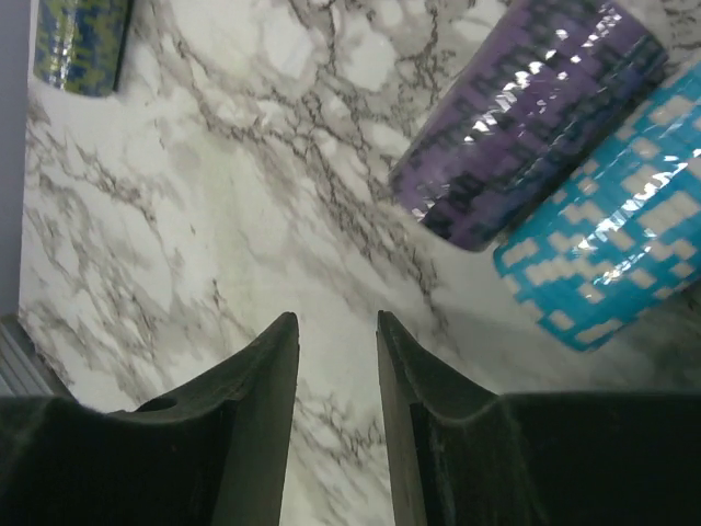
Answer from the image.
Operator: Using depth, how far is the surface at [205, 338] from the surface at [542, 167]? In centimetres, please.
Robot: 21.7 cm
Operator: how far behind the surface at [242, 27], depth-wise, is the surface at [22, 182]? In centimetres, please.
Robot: 18.6 cm
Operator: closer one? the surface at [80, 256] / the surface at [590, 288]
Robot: the surface at [590, 288]
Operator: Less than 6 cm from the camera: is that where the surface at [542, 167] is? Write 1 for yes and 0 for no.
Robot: 0
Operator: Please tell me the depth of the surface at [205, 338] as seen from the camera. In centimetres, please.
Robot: 26.0 cm
